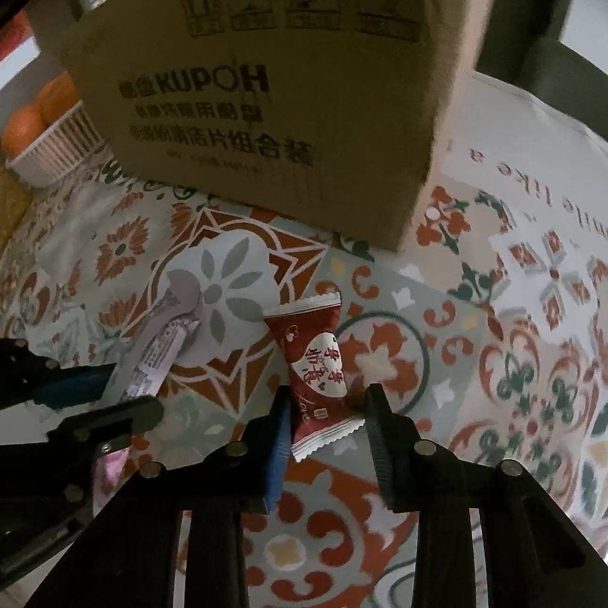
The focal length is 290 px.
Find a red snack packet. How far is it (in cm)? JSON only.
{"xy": [301, 326], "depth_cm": 11.9}
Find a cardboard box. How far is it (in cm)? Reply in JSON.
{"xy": [301, 106], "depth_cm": 8.2}
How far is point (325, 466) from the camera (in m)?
0.116
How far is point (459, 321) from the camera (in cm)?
13.7
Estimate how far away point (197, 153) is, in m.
0.128
